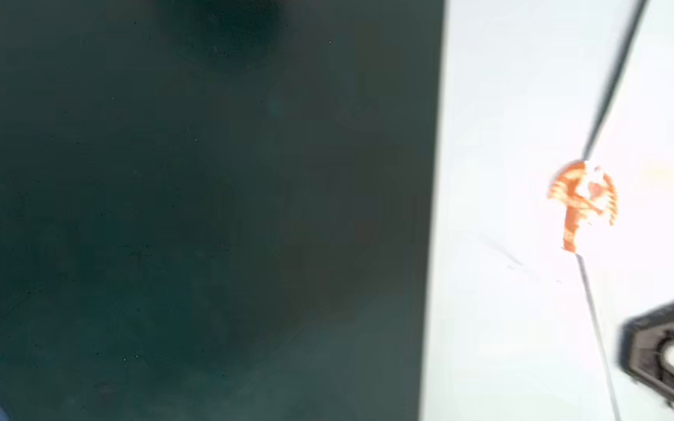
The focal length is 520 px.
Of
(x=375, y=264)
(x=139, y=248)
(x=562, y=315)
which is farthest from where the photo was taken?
(x=375, y=264)

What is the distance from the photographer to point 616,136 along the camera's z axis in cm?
15.8

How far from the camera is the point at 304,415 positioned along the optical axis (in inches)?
12.33

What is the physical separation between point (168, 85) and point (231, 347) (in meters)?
0.155

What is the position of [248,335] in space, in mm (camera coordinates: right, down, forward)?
(-48, 66, 312)

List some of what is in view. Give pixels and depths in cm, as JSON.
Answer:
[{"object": "orange wax seal", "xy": [583, 203], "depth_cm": 15.6}]

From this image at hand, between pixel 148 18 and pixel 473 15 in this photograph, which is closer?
pixel 473 15

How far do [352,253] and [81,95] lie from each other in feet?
0.615

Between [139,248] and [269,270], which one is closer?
[139,248]

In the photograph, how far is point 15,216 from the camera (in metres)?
0.271

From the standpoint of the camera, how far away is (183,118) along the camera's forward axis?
33.4 centimetres

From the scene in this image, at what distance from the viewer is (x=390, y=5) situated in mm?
486

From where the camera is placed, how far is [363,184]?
394 millimetres

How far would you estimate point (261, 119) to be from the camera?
364mm

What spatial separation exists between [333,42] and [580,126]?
303 mm

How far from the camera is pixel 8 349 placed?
25.3cm

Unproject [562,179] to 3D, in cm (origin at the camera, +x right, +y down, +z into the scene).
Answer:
(7.0, -0.9, 15.3)

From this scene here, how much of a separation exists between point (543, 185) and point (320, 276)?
0.215 m
